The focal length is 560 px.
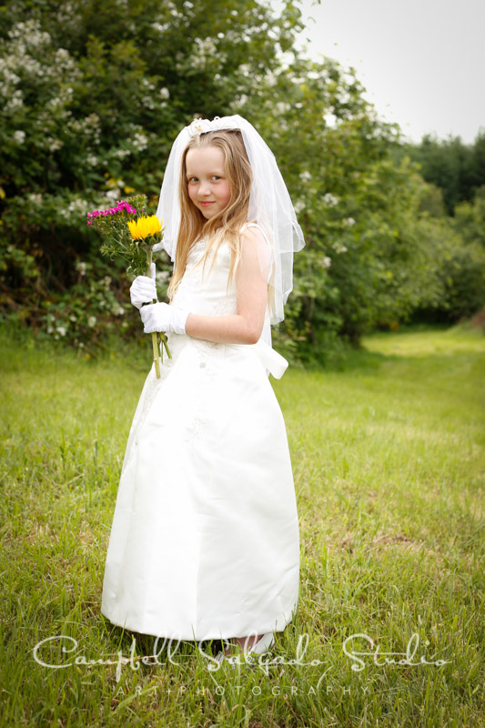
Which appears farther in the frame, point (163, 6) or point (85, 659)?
point (163, 6)

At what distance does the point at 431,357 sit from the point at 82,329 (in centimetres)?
1024

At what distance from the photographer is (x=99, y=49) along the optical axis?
5684 millimetres

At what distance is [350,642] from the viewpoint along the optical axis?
2.01m

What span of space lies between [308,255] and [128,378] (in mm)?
2949

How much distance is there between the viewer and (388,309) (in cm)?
1400

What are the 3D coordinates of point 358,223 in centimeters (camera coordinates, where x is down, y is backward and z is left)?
(-248, -990, -205)

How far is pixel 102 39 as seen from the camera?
6.35m

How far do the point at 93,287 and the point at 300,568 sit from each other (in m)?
4.49

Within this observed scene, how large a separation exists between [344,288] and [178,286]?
8712 millimetres

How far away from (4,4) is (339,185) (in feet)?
17.1

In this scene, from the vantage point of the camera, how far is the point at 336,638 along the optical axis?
6.73 ft

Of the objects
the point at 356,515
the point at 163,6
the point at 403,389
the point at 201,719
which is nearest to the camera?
the point at 201,719

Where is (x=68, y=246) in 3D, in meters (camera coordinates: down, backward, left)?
(-1.40, -6.66, 2.06)

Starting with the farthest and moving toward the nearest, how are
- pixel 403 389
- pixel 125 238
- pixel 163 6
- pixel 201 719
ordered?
1. pixel 403 389
2. pixel 163 6
3. pixel 125 238
4. pixel 201 719

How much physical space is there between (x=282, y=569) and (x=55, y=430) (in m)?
2.27

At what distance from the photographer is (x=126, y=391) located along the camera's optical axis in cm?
505

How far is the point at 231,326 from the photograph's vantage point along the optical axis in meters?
1.93

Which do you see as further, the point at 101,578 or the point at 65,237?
the point at 65,237

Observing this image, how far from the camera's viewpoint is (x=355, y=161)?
9.17 meters

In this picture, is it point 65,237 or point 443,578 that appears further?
point 65,237

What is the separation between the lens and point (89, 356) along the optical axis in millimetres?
6277

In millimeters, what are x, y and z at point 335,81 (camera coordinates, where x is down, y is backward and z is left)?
(-4579, -9109, -1504)
